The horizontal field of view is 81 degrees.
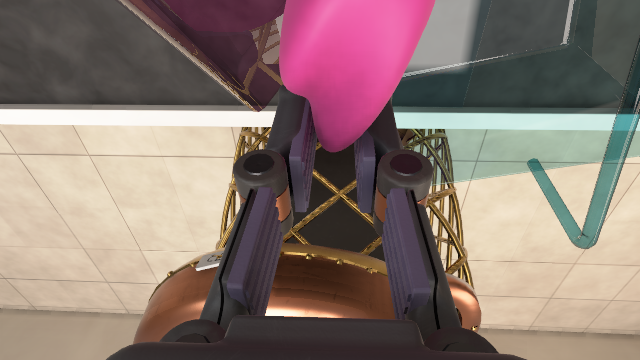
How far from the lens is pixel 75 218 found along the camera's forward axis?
5.714ft

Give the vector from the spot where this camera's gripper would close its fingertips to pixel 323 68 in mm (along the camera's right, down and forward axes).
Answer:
(-5, -5, -58)

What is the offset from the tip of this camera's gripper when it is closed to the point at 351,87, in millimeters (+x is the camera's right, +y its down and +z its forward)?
(2, -2, -54)

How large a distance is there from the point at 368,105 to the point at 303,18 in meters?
0.024

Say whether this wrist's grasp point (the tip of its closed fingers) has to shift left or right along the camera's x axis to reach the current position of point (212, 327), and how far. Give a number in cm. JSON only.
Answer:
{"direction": "left", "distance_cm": 2.6}

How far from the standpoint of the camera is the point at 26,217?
5.765ft

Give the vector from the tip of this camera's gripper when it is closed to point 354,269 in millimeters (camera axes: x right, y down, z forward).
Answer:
(27, 102, 217)

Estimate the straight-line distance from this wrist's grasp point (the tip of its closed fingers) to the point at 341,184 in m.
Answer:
0.740

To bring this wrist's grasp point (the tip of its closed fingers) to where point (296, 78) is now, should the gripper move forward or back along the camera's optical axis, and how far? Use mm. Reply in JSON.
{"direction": "back", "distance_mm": 56}

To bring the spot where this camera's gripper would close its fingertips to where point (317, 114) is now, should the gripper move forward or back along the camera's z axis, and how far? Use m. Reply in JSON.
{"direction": "back", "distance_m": 0.030}

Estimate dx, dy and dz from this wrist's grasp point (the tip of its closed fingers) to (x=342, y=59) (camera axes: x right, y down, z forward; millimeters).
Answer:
(-1, -7, -60)

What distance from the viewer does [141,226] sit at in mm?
1753

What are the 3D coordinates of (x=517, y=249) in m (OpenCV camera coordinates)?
(0.902, 0.317, 1.709)

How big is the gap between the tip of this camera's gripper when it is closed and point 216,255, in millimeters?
267

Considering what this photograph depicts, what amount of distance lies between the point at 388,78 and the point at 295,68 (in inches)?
0.75

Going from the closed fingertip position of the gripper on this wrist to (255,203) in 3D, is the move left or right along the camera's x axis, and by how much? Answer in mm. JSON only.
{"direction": "left", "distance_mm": 22}

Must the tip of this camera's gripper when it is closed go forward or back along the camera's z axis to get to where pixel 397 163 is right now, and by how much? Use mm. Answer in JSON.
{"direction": "back", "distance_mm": 34}

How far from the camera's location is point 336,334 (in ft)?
0.200

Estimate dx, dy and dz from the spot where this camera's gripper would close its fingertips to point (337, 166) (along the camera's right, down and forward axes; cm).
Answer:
(3.8, -1.6, 78.8)

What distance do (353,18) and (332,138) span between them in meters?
0.041
